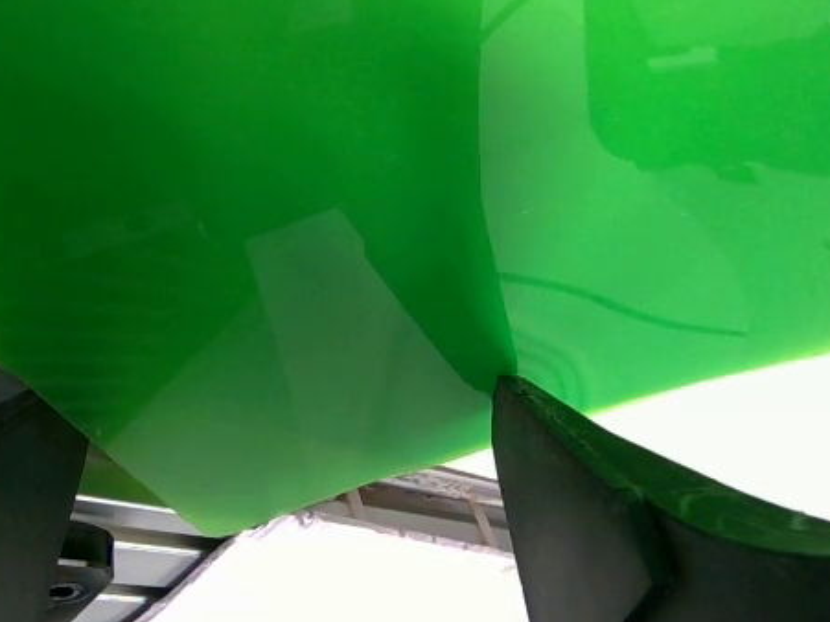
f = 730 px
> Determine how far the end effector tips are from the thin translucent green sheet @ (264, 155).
It's 0.066 m.
